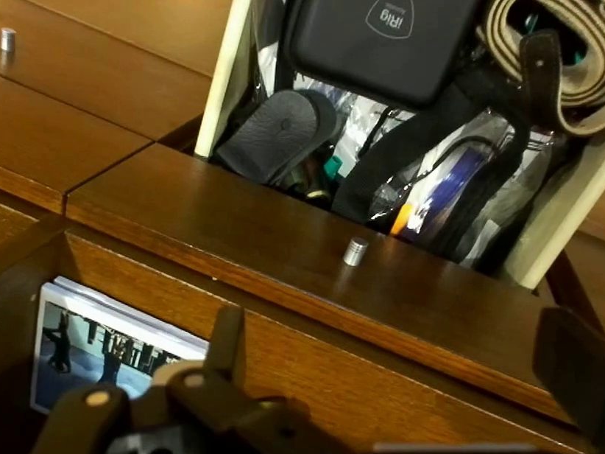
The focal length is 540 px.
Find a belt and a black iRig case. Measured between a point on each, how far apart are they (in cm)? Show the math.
Belt: pixel (597, 85), depth ≈ 39.0 cm
Black iRig case: pixel (377, 46), depth ≈ 37.5 cm
Difference across the image ≈ 16.2 cm
Depth difference = 39.0 - 37.5 = 1.5 cm
Total distance = √(difference across the image² + depth difference²) = √(16.2² + 1.5²) = 16.3 cm
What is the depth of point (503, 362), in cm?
31.8
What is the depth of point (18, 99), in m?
0.41
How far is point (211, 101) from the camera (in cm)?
42.6
